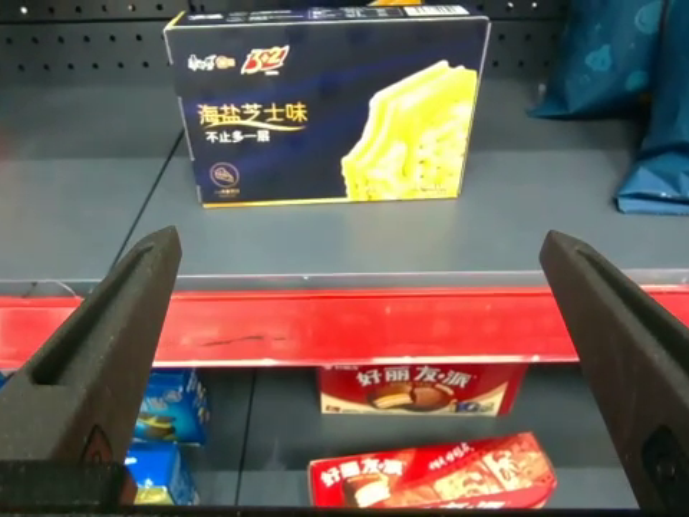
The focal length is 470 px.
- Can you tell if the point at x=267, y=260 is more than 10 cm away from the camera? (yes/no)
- yes
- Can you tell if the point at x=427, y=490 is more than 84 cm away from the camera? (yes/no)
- no
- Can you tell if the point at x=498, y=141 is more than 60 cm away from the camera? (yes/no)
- no
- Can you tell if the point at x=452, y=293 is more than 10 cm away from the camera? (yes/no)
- yes
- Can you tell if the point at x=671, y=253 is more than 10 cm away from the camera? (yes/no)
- yes
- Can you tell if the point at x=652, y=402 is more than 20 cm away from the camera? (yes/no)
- no
